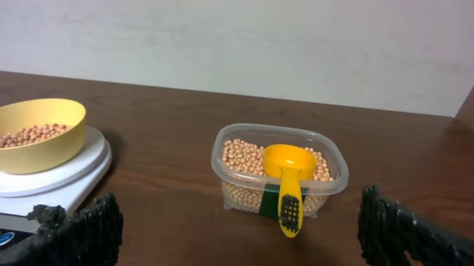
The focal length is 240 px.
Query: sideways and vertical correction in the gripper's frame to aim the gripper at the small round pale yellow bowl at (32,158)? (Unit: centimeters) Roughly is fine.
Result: You'd move 22 cm left and 6 cm down.
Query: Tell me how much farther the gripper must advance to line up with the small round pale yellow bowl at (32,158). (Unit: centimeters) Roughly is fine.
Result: Estimated 14 cm.
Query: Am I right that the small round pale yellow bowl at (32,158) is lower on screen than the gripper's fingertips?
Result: No.
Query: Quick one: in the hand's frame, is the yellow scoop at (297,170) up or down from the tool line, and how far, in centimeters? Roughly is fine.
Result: It's 8 cm down.
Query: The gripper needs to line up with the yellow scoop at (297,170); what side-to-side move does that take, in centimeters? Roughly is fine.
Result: From here, 7 cm right.
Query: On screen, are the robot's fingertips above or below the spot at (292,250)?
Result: The robot's fingertips appear above the spot at (292,250) in the photo.
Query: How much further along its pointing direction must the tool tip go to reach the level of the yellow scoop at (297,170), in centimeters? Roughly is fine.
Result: 15 cm forward.
